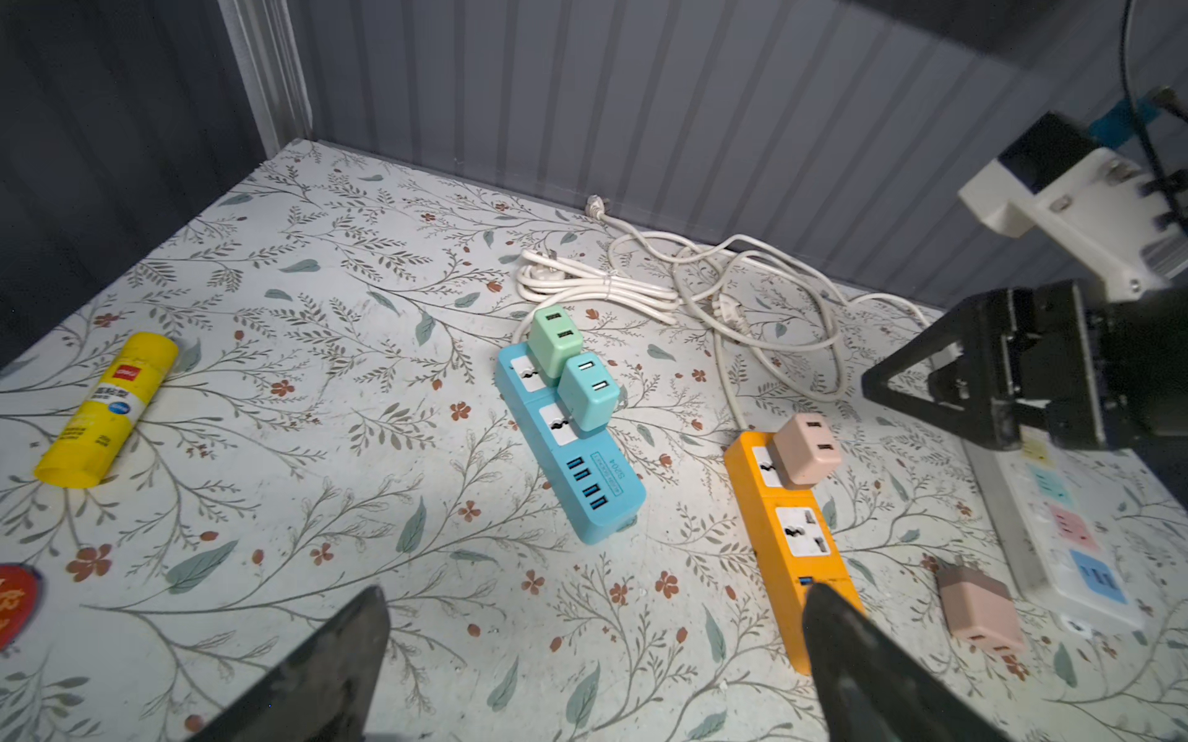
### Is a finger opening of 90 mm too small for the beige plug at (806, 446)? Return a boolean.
false

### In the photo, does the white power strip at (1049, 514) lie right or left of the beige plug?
right

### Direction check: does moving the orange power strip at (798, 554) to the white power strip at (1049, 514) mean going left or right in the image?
right

